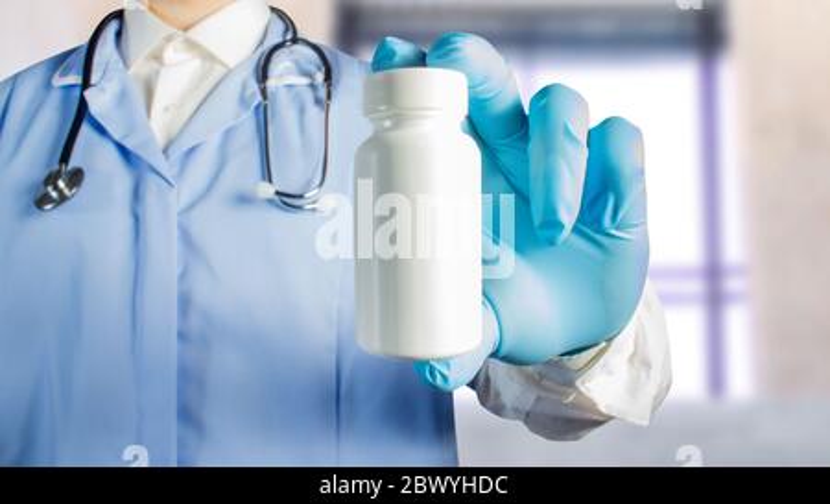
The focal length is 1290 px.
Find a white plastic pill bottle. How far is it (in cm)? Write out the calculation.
Pixel: (417, 216)
Opposite edges: (417, 69), (421, 357)
Size in pixels = √((421 − 417)² + (357 − 69)²) = 288 px
Actual size ≈ 10.3 cm
Depth = focal length × actual size ÷ size in pixels = 1290 × 10.3 ÷ 288 = 46.1 cm
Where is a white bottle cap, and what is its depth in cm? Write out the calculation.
Pixel: (415, 91)
Opposite edges: (364, 93), (465, 91)
Size in pixels = √((465 − 364)² + (93 − 91)²) = 101 px
Actual size ≈ 3.5 cm
Depth = focal length × actual size ÷ size in pixels = 1290 × 3.5 ÷ 101 = 44.7 cm
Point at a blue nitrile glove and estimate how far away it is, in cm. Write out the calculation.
Pixel: (550, 211)
Opposite edges: (480, 37), (580, 348)
Size in pixels = √((580 − 480)² + (348 − 37)²) = 327 px
Actual size ≈ 12.8 cm
Depth = focal length × actual size ÷ size in pixels = 1290 × 12.8 ÷ 327 = 50.5 cm
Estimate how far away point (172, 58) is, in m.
0.541
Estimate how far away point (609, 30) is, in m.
0.529
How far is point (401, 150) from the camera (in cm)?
45.3
